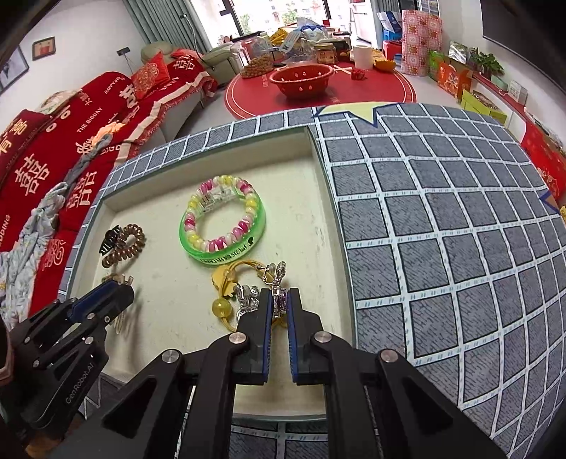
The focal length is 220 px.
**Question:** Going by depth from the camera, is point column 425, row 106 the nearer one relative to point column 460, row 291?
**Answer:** No

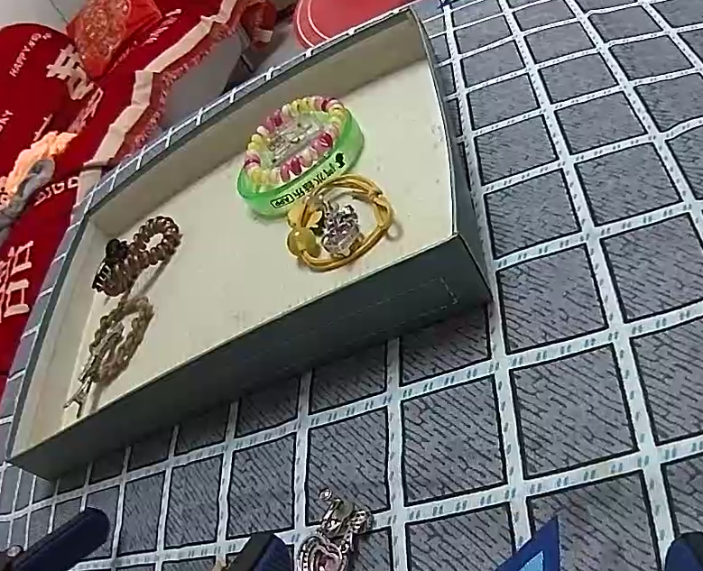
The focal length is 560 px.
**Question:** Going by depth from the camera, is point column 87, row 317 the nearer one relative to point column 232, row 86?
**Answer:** Yes

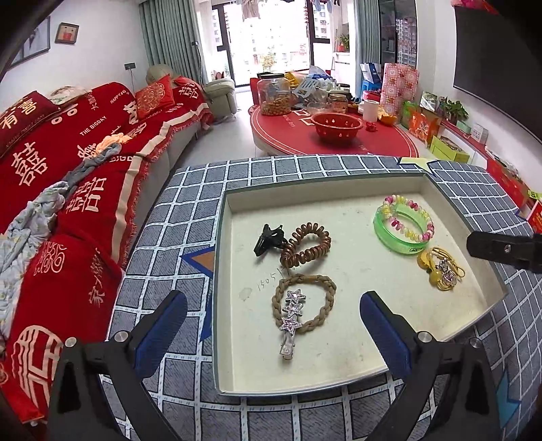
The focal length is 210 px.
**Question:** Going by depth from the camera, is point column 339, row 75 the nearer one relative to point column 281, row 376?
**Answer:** No

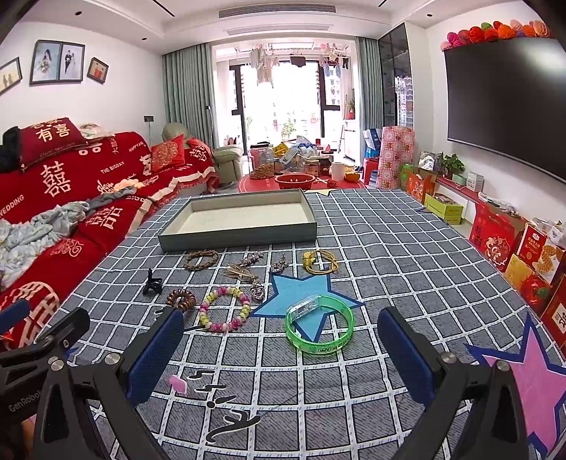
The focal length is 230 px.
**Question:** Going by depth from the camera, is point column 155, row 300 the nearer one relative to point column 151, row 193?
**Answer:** Yes

